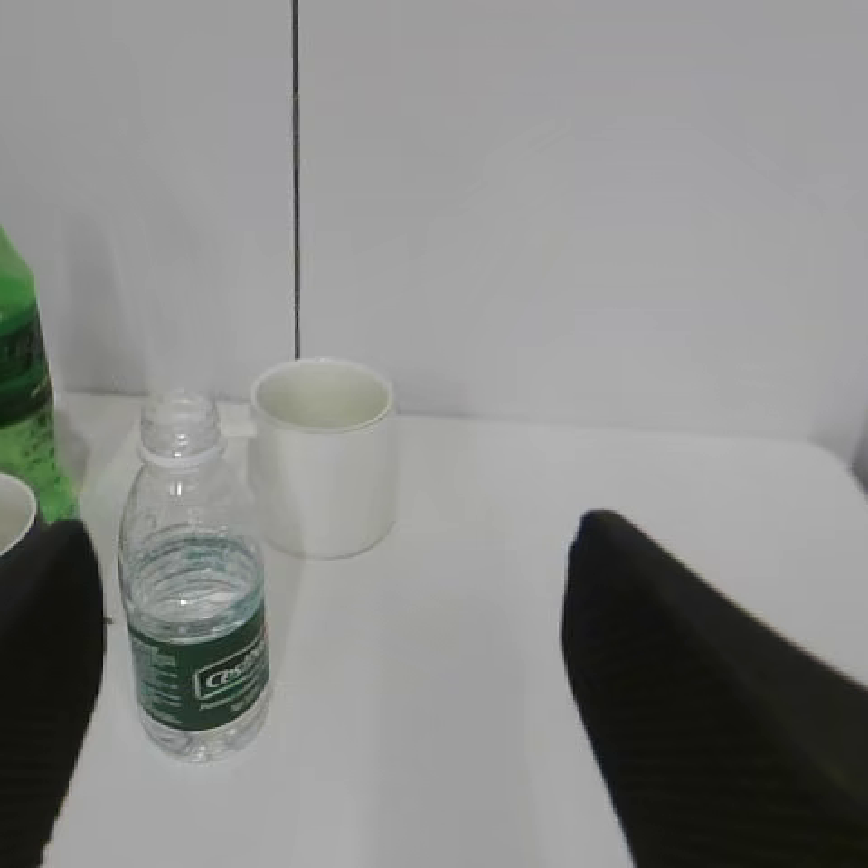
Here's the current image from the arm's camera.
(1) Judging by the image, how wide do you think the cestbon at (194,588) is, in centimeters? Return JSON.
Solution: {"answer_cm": 5.4}
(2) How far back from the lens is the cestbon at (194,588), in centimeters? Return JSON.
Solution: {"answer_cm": 33.3}
